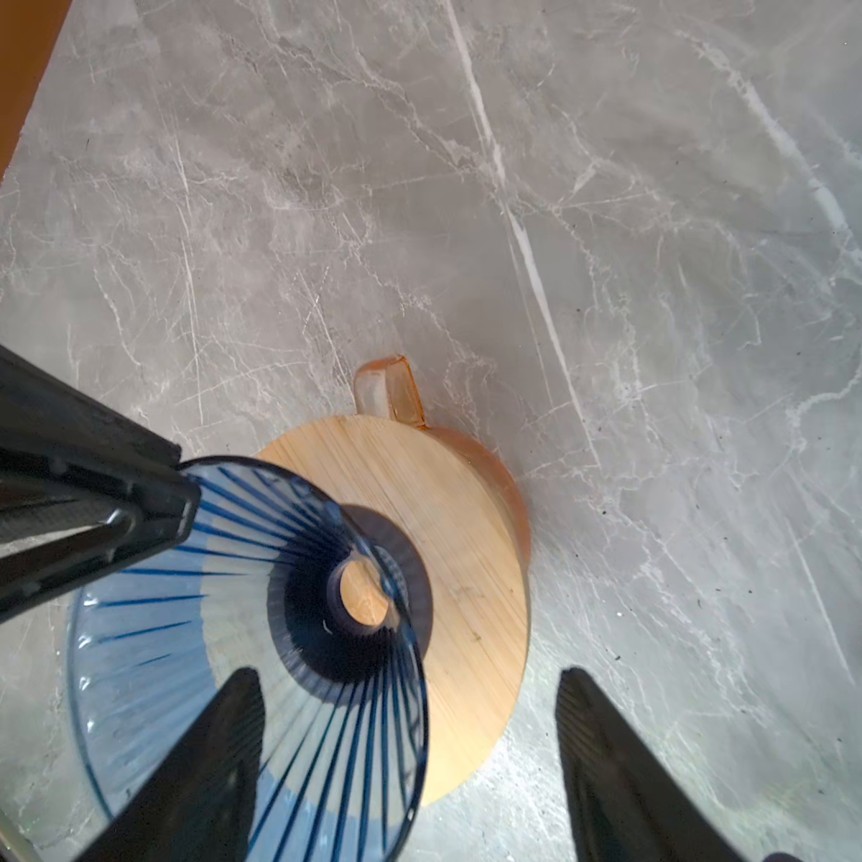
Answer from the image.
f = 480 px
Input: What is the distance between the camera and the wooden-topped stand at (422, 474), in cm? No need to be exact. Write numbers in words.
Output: Sixteen centimetres
